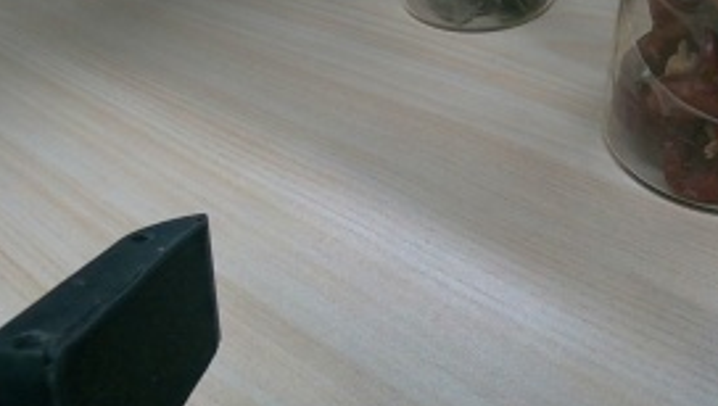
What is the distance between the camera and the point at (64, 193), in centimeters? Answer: 19.1 centimeters
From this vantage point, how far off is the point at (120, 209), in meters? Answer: 0.182 meters
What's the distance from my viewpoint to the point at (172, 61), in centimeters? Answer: 23.4 centimeters
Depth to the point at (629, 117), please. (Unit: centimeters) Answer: 14.5 centimeters
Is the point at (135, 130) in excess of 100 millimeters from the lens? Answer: yep
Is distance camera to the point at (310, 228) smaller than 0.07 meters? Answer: nope
